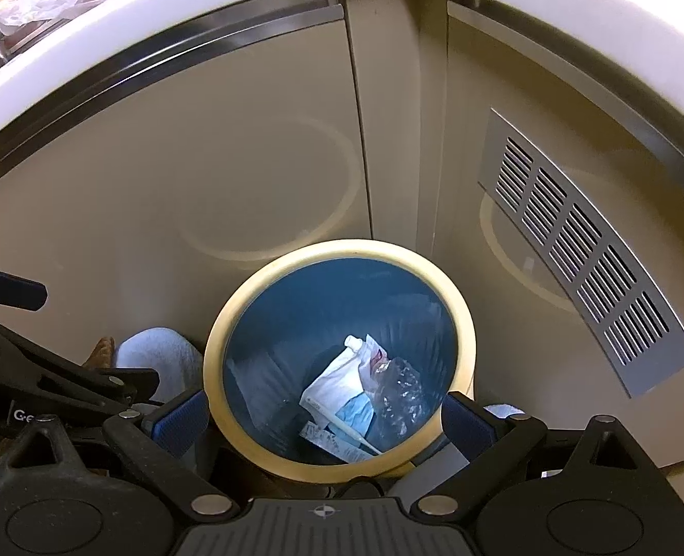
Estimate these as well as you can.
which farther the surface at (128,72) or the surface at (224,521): The surface at (128,72)
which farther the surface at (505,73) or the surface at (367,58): The surface at (367,58)
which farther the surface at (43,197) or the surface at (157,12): The surface at (43,197)
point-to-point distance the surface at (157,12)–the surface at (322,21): 0.134 metres
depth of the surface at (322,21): 0.268 metres
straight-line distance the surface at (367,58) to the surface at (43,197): 0.312 metres
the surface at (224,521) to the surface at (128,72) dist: 0.302 metres
